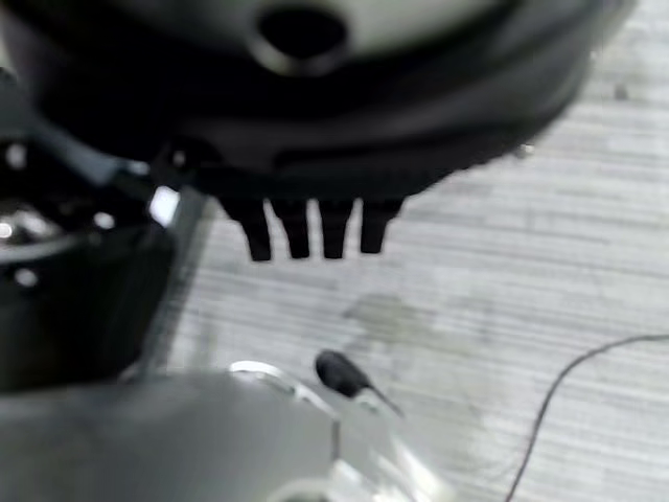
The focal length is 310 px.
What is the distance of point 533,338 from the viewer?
0.52 m

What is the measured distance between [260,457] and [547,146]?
0.70 m

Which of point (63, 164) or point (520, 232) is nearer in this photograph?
point (63, 164)

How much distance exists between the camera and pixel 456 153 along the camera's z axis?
2.32 inches

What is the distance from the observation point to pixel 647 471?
451 mm

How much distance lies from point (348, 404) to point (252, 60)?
28.3 centimetres

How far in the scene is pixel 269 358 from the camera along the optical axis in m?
0.58

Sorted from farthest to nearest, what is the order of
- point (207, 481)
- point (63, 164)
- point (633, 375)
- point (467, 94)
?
point (633, 375), point (63, 164), point (207, 481), point (467, 94)

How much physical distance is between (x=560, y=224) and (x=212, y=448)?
0.64m

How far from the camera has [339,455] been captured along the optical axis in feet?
0.46

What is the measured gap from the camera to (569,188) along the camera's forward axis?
0.56m

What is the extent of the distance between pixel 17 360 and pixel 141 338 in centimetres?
5.1

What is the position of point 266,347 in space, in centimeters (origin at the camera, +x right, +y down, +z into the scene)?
(-12.5, 16.1, 58.6)

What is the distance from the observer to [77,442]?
0.08 meters

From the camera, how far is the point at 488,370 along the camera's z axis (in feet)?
1.70

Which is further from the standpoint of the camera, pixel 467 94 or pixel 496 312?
pixel 496 312

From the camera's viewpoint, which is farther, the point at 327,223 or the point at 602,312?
the point at 602,312

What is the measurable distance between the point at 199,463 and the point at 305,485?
0.120 feet

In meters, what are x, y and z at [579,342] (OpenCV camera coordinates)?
(0.396, 0.130, 0.506)

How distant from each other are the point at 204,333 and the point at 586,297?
0.68m

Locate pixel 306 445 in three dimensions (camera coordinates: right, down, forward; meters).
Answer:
(-0.011, 0.074, 0.128)

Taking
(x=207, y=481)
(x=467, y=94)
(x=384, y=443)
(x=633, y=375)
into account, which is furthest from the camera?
(x=633, y=375)

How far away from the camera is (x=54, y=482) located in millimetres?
66
